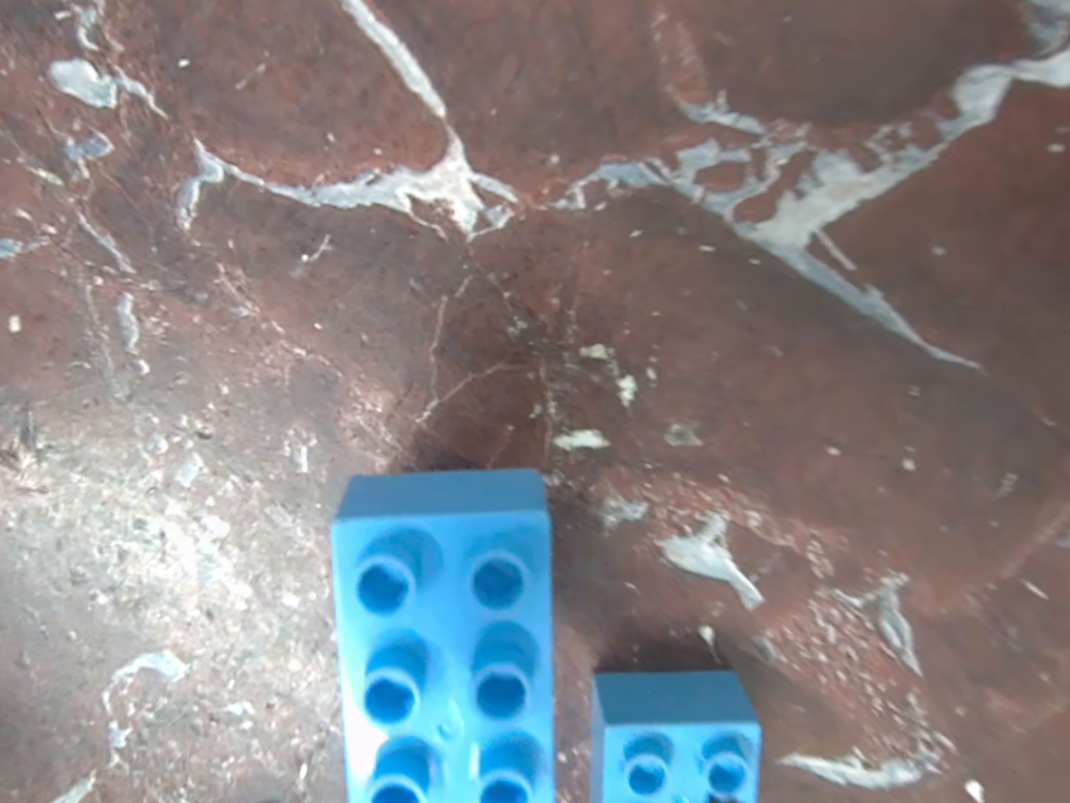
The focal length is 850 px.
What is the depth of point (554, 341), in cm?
17.6
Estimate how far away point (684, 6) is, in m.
0.165
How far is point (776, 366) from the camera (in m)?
0.179
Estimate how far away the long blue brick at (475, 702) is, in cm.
12.3
